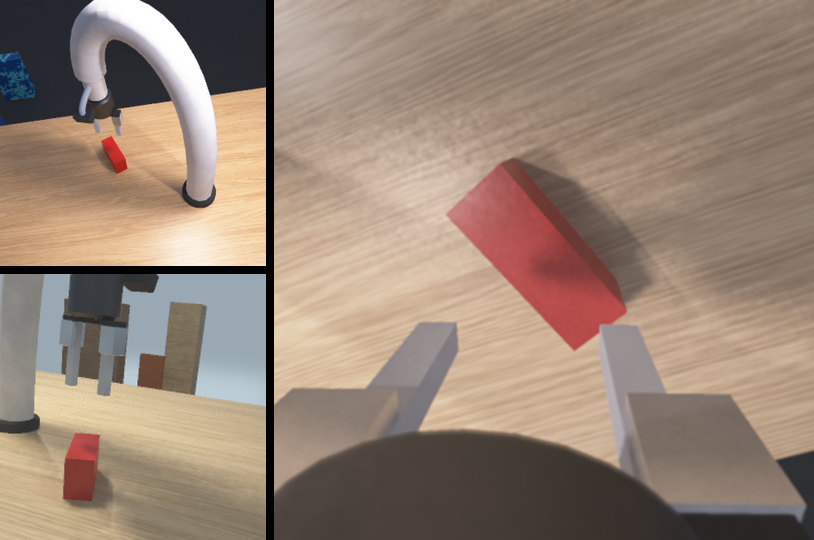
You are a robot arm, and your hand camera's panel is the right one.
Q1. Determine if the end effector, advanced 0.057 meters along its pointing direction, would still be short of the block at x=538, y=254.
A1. yes

